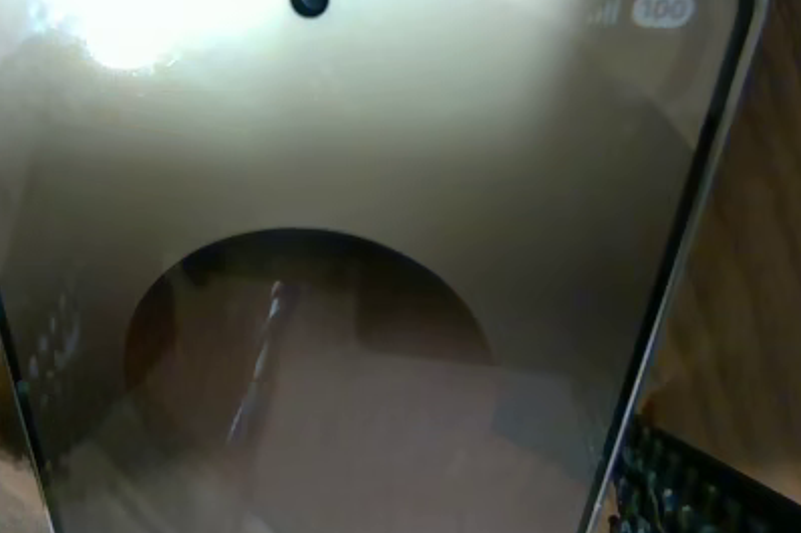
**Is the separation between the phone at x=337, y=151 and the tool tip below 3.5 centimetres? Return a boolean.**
False

